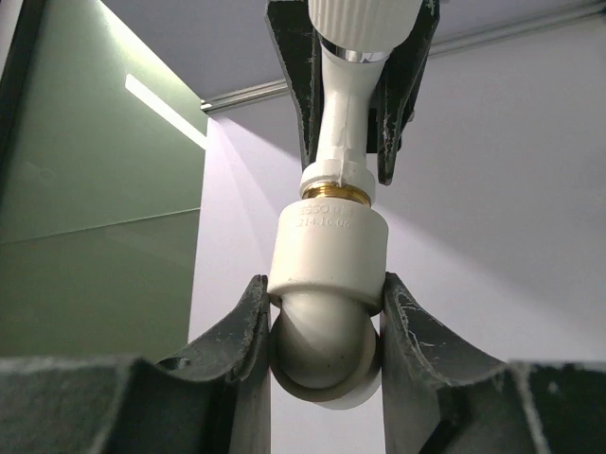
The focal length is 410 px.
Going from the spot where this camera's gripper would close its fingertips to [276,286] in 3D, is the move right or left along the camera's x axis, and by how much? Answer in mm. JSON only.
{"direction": "left", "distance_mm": 20}

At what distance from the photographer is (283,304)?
0.394ft

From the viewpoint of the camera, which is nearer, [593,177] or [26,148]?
[593,177]

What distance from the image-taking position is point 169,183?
1131 millimetres

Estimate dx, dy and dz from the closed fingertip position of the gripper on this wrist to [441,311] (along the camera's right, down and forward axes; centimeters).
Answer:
(24.4, 13.9, 58.1)

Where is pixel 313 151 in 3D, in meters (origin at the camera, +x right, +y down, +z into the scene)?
(0.004, -0.028, 0.154)

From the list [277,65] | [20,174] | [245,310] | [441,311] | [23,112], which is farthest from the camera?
[23,112]

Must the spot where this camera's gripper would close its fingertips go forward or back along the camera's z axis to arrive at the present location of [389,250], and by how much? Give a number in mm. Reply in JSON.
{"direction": "forward", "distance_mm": 655}

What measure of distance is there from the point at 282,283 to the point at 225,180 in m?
0.922

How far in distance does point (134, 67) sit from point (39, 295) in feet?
2.415

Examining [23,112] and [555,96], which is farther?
[23,112]

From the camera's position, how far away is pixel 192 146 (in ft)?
3.722

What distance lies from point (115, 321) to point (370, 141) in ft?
3.558

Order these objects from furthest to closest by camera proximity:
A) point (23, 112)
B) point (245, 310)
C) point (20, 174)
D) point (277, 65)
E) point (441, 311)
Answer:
point (23, 112) → point (20, 174) → point (277, 65) → point (441, 311) → point (245, 310)

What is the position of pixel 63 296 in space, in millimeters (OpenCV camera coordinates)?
(-650, 191, 1175)

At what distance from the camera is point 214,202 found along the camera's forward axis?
101.2 cm

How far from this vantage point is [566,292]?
65.3 centimetres

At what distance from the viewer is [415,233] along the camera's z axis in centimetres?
79.4

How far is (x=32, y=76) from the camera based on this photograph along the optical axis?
1.539 m

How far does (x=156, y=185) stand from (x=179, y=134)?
0.155 metres

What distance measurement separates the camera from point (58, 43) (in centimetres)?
154.3

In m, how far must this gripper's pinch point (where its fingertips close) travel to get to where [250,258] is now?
0.787

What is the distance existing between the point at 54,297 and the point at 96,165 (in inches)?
15.49

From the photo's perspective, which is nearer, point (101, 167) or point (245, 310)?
point (245, 310)

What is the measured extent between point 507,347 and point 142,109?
3.798 feet

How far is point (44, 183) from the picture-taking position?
132.9 centimetres

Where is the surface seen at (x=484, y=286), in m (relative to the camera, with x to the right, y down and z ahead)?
(0.330, 0.108, 0.711)
